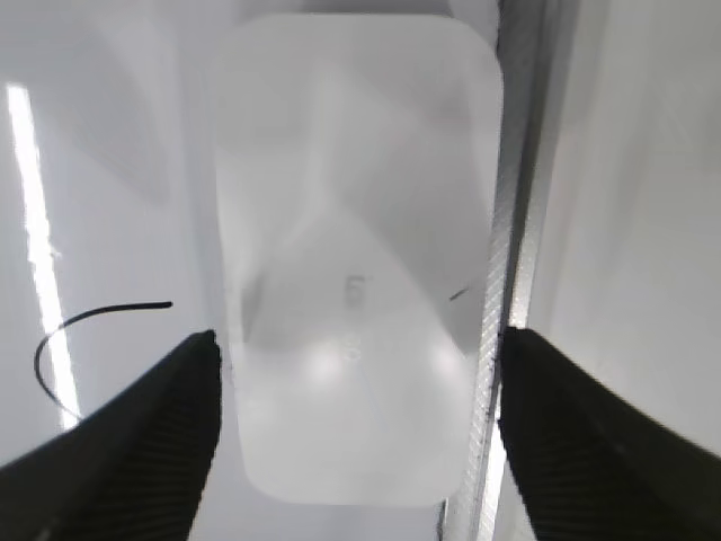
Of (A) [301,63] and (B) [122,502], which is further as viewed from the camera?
(A) [301,63]

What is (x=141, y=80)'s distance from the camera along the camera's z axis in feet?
0.473

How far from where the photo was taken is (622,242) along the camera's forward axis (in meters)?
0.157

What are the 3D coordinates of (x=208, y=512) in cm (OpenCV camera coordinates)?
(-5.6, 9.6, 20.3)

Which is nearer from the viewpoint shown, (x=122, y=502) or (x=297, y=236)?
(x=122, y=502)

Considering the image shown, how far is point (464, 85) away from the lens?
116 mm

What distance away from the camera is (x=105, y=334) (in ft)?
0.575

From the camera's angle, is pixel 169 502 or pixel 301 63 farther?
pixel 301 63

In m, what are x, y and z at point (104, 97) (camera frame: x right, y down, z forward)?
(-0.068, -0.040, 0.146)

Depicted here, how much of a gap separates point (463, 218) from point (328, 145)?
0.034 m

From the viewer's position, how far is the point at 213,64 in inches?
4.66

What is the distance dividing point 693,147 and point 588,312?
54 mm

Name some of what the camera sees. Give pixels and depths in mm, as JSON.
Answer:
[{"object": "eraser", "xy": [355, 260], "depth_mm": 130}]

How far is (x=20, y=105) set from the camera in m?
0.148

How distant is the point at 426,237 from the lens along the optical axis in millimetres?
127

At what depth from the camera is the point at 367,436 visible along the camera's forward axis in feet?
0.495

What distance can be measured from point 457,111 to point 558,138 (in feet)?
0.138

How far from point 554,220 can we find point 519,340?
0.057 meters
